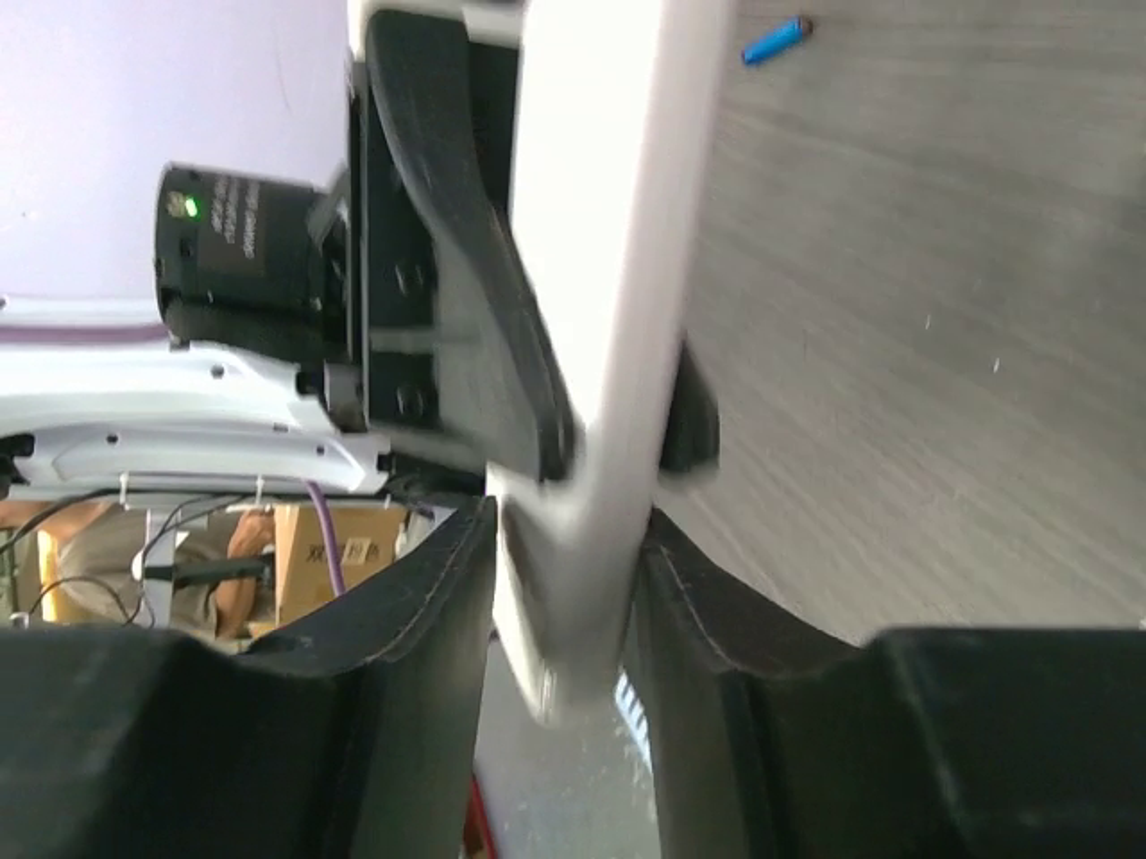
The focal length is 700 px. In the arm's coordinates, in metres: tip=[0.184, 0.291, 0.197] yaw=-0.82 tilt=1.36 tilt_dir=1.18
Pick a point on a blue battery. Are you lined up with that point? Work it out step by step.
Blue battery: pixel (774, 40)
Where the gripper would land if lowered straight down: (1054, 542)
Error right in the image ≈ -0.087 m
Error up in the image ≈ 0.256 m
Image right, in the arm's axes = (cos(yaw), sin(yaw)) = (cos(-0.82), sin(-0.82)) = (0.682, -0.731)
Image up, in the arm's axes = (-sin(yaw), cos(yaw)) = (0.731, 0.682)
Move = error right × image right + error up × image up = -0.087 × (0.682, -0.731) + 0.256 × (0.731, 0.682) = (0.128, 0.238) m
Target = tip + move = (0.184, 0.291) + (0.128, 0.238) = (0.312, 0.529) m
Distance to move = √(0.128² + 0.238²) = 0.270 m
Lined up (within 0.02 m)? 0.270 ≥ 0.02, so no
